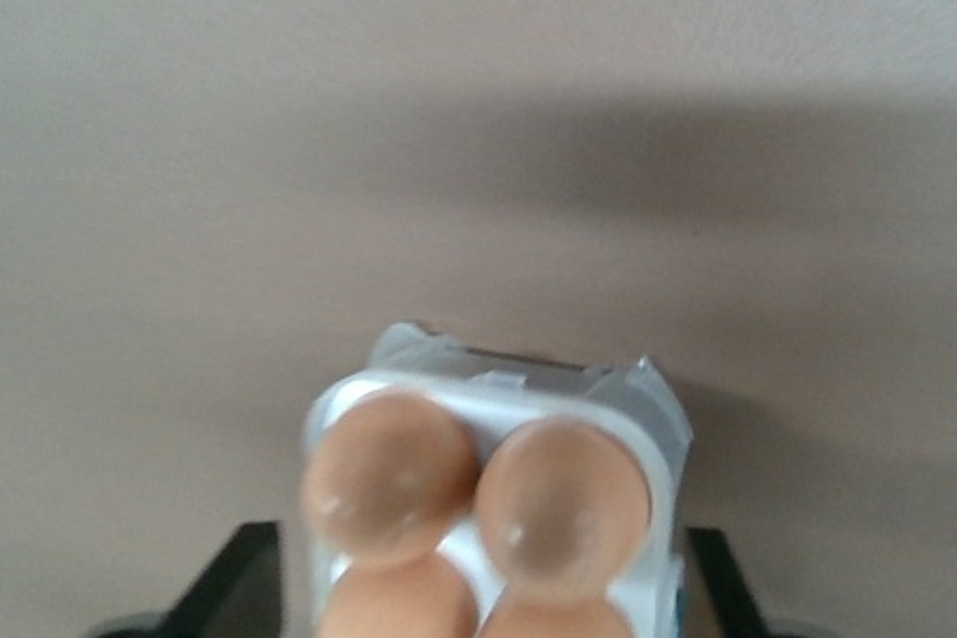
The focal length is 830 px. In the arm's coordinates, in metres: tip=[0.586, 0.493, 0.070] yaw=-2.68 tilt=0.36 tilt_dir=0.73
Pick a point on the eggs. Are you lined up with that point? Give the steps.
Eggs: at (559, 506)
Going straight down, the gripper lands at: (525, 507)
Gap right in the picture ≈ 0.007 m
Gap up in the picture ≈ 0.001 m
Picture right, in the arm's axes = (cos(yaw), sin(yaw)) = (cos(-2.68), sin(-2.68)) = (-0.895, -0.445)
Picture up, in the arm's axes = (-sin(yaw), cos(yaw)) = (0.445, -0.895)
Move = gap right · picture right + gap up · picture up = 0.007 · (-0.895, -0.445) + 0.001 · (0.445, -0.895) = (-0.006, -0.004) m
Goal = tip + move = (0.586, 0.493) + (-0.006, -0.004) = (0.580, 0.489) m
Distance to move = √((-0.006)² + (-0.004)²) = 0.007 m
Lined up (within 0.02 m)? 0.007 < 0.02, so yes
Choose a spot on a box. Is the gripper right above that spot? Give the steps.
Box: at (662, 429)
Going straight down, the gripper lands at: (525, 507)
Gap right in the picture ≈ 0.023 m
Gap up in the picture ≈ 0.005 m
Picture right, in the arm's axes = (cos(yaw), sin(yaw)) = (cos(-2.68), sin(-2.68)) = (-0.895, -0.445)
Picture up, in the arm's axes = (-sin(yaw), cos(yaw)) = (0.445, -0.895)
Move = gap right · picture right + gap up · picture up = 0.023 · (-0.895, -0.445) + 0.005 · (0.445, -0.895) = (-0.018, -0.015) m
Goal = tip + move = (0.586, 0.493) + (-0.018, -0.015) = (0.568, 0.478) m
Distance to move = √((-0.018)² + (-0.015)²) = 0.023 m
Lined up (within 0.02 m)? 0.023 ≥ 0.02, so no
